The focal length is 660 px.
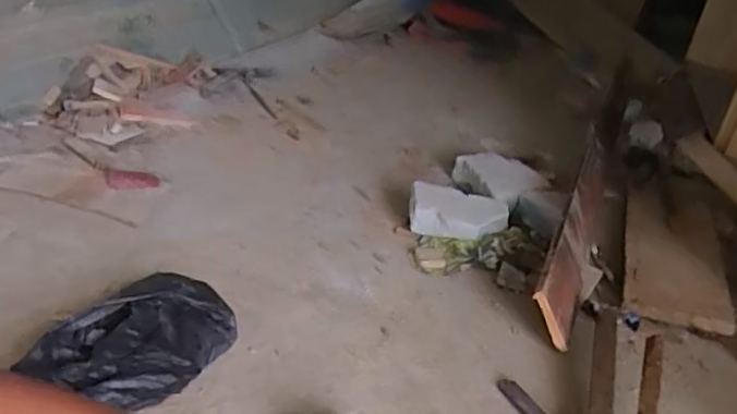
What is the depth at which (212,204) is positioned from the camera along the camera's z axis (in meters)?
1.502

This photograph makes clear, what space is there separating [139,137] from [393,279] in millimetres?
817

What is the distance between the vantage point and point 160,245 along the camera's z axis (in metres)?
1.215

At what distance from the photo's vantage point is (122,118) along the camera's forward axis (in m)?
1.697

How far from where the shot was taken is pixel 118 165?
1617 mm

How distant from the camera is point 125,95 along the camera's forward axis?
1.844 meters

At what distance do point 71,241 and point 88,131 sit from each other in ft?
1.633

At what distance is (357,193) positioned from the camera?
1.555 metres

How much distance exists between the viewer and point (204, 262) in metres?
1.243

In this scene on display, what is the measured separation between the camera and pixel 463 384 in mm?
1060

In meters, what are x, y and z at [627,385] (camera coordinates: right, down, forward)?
(0.421, 0.290, 1.079)

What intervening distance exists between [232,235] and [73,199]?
330mm

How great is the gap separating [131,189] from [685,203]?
4.395 ft

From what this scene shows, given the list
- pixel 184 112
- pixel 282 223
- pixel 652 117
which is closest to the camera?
pixel 282 223

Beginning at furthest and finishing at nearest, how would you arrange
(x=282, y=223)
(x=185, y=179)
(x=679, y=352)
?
(x=185, y=179) > (x=282, y=223) > (x=679, y=352)

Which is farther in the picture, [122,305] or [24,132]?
[24,132]

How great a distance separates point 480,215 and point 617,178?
58.4 centimetres

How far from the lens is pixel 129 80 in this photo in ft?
6.142

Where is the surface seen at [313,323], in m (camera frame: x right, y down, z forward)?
(-0.093, 0.197, 1.124)

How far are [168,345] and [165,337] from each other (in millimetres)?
17

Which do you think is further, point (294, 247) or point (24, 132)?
point (24, 132)

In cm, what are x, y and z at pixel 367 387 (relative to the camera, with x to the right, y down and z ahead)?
(-0.1, 27.9, 102.8)

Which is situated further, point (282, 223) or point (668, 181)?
point (668, 181)
